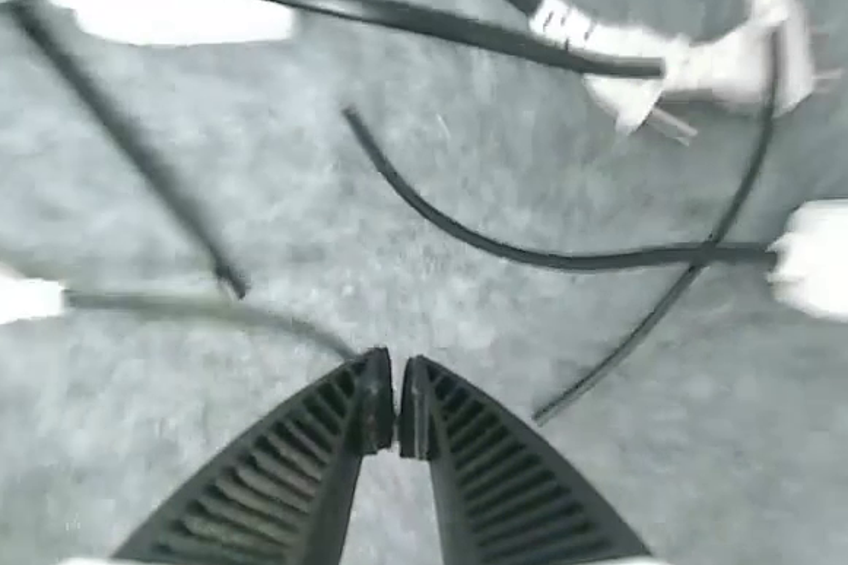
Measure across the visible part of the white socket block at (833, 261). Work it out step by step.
True span ≈ 3.1 cm
Edge pixels: (833, 200), (833, 318)
Span in the image = 318 - 200 = 118 px
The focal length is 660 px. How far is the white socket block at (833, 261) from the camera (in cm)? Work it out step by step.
Depth = focal length × true span / span in the image = 660 × 3.1 / 118 = 17.3 cm
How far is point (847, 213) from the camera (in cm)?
16.8
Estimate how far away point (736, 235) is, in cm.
19.2
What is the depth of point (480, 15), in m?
0.178
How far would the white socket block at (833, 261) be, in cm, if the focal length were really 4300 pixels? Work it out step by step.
Depth = focal length × true span / span in the image = 4300 × 3.1 / 118 = 113.0 cm
